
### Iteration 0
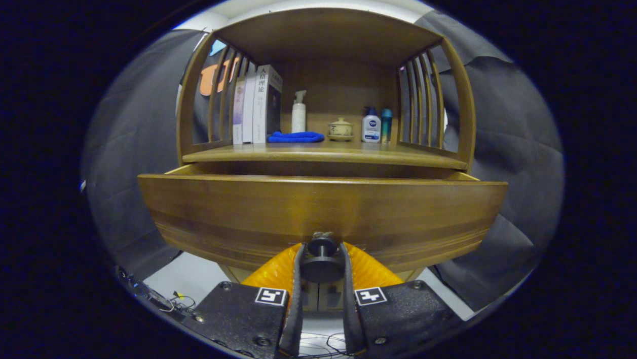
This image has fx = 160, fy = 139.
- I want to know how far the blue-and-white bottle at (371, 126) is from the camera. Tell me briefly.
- The depth of the blue-and-white bottle at (371, 126) is 48.7 cm.

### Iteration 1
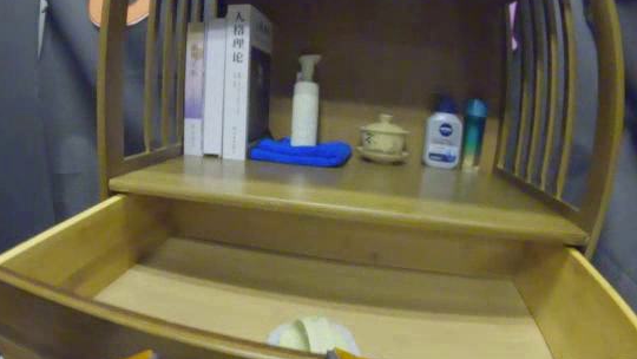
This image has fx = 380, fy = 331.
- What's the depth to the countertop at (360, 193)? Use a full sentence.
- The countertop at (360, 193) has a depth from the camera of 40.0 cm.
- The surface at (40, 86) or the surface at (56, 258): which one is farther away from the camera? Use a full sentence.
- Ranking the surface at (40, 86) and the surface at (56, 258) by depth, the farther comes out as the surface at (40, 86).

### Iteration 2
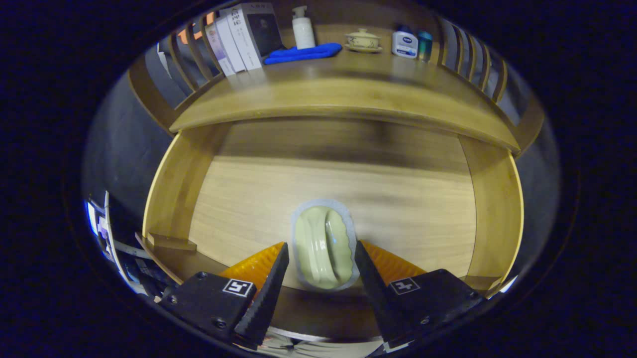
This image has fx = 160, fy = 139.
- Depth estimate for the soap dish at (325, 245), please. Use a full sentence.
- From the viewpoint of this photo, the soap dish at (325, 245) is 14.1 cm away.
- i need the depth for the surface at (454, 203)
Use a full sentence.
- The camera sees the surface at (454, 203) at a depth of 18.3 cm.

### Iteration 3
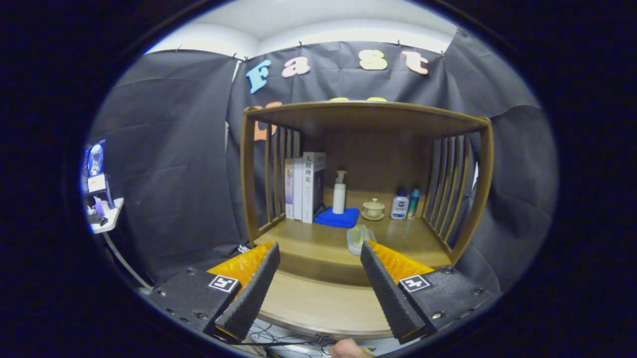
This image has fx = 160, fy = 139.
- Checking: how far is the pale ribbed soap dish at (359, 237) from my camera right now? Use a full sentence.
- The pale ribbed soap dish at (359, 237) is at a depth of 37.7 cm.
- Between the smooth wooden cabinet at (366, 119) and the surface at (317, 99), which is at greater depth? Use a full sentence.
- Checking the smooth wooden cabinet at (366, 119) against the surface at (317, 99), the farther from the camera turns out to be the surface at (317, 99).
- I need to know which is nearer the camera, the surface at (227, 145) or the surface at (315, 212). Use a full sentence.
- In the depth comparison of the surface at (227, 145) and the surface at (315, 212), the closer one is the surface at (315, 212).
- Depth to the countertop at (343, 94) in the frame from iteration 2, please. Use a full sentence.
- From the lens, the countertop at (343, 94) in the frame from iteration 2 is about 12.6 cm away.
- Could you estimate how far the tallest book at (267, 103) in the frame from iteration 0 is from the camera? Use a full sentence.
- The tallest book at (267, 103) in the frame from iteration 0 has a depth from the camera of 38.2 cm.
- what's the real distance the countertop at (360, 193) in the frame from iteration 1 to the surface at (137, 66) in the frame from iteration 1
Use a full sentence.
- Taking depth into account, the countertop at (360, 193) in the frame from iteration 1 and the surface at (137, 66) in the frame from iteration 1 are 86.2 cm apart.
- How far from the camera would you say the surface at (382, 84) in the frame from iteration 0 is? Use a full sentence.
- The surface at (382, 84) in the frame from iteration 0 appears at a camera distance of 46.1 cm.
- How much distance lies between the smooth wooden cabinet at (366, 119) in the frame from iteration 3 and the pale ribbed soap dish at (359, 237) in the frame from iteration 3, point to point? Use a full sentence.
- From the smooth wooden cabinet at (366, 119) in the frame from iteration 3 to the pale ribbed soap dish at (359, 237) in the frame from iteration 3 it is 33.5 cm.
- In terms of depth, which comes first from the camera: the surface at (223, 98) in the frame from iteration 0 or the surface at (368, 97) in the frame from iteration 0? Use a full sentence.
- Of the surface at (223, 98) in the frame from iteration 0 and the surface at (368, 97) in the frame from iteration 0, the lower depth value goes to the surface at (223, 98) in the frame from iteration 0.
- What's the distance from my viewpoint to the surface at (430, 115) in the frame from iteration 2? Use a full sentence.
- By my estimate, the surface at (430, 115) in the frame from iteration 2 is 10.6 cm from the camera.
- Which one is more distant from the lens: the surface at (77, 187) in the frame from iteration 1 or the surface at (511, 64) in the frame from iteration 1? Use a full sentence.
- Comparing the surface at (511, 64) in the frame from iteration 1 and the surface at (77, 187) in the frame from iteration 1, the more distant object is the surface at (77, 187) in the frame from iteration 1.
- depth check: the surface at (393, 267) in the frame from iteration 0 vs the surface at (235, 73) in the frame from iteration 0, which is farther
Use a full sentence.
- Ranking the surface at (393, 267) in the frame from iteration 0 and the surface at (235, 73) in the frame from iteration 0 by depth, the farther comes out as the surface at (235, 73) in the frame from iteration 0.
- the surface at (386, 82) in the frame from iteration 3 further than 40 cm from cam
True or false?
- True.
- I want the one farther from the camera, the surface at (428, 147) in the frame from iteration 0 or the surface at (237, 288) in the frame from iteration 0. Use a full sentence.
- Comparing the surface at (237, 288) in the frame from iteration 0 and the surface at (428, 147) in the frame from iteration 0, the more distant object is the surface at (428, 147) in the frame from iteration 0.
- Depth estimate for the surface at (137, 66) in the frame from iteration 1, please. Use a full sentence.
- Along the camera's viewing axis, the surface at (137, 66) in the frame from iteration 1 is 94.5 cm out.
